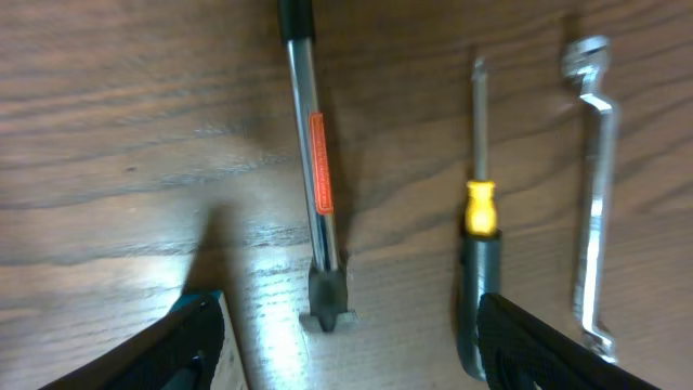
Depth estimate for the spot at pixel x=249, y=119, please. Around 0.142 meters.
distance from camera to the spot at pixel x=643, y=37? About 0.152 meters.
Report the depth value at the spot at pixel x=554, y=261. About 0.177 meters from the camera.
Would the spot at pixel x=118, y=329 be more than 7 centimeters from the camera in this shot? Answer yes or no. yes
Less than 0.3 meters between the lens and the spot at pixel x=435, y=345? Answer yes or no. yes
